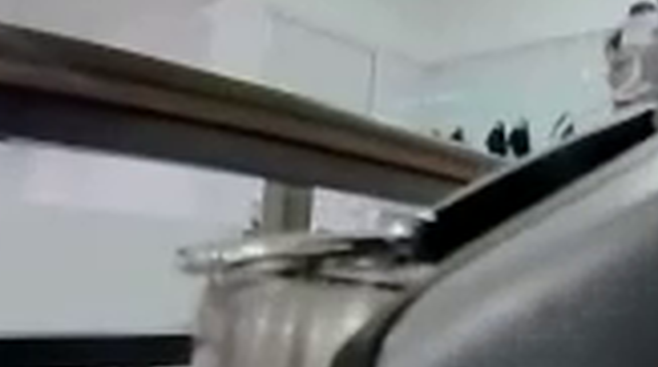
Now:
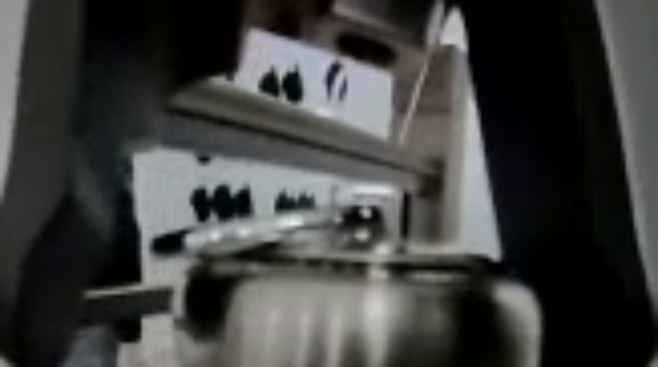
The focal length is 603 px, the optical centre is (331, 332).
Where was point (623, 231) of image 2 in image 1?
moved
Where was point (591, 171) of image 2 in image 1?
moved
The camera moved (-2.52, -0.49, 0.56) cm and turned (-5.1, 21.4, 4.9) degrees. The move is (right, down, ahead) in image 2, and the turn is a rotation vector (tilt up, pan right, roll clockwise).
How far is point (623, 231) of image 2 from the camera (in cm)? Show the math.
Same point in image 1: it moved, so can't triangulate
Estimated depth ≈ 7.0 cm
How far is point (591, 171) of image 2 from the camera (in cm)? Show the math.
Same point in image 1: it moved, so can't triangulate
Estimated depth ≈ 7.2 cm
